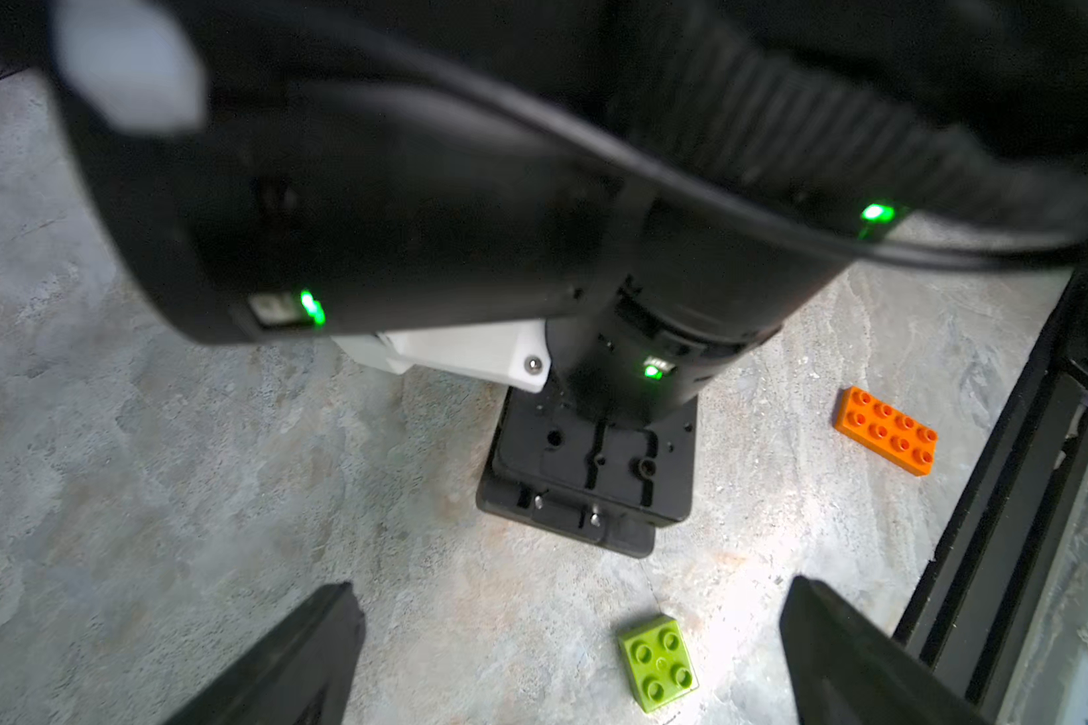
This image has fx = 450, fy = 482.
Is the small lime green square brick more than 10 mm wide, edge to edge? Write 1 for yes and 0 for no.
1
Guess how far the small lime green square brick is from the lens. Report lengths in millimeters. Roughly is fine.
239 mm
